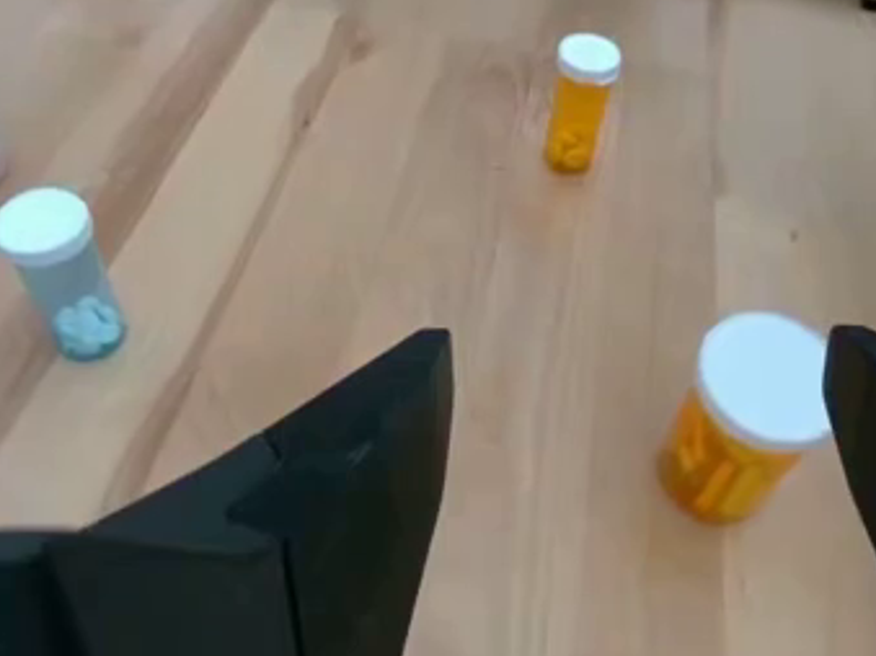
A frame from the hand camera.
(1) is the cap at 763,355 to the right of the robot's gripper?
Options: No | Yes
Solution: Yes
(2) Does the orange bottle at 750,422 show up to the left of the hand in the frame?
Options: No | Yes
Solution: No
